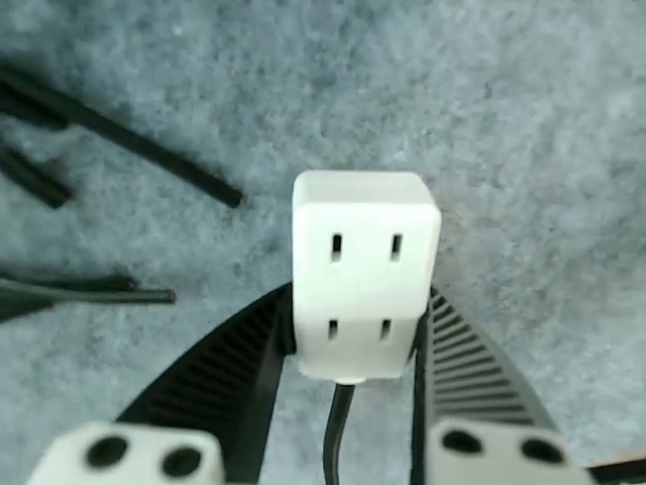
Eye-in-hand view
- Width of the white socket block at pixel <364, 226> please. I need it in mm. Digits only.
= 32
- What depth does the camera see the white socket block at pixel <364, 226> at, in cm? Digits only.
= 9.8
